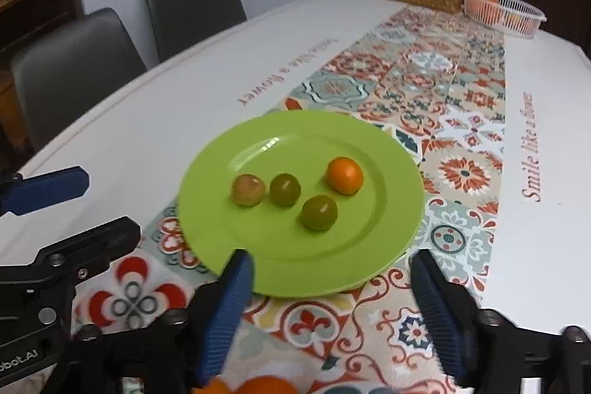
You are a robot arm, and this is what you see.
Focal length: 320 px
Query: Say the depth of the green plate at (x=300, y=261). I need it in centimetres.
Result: 23.0 centimetres
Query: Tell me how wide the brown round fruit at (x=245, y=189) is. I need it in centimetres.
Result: 2.9 centimetres
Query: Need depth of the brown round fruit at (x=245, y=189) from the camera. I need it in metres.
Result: 0.262 metres
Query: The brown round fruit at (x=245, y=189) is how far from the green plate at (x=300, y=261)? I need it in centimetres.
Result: 7.8 centimetres
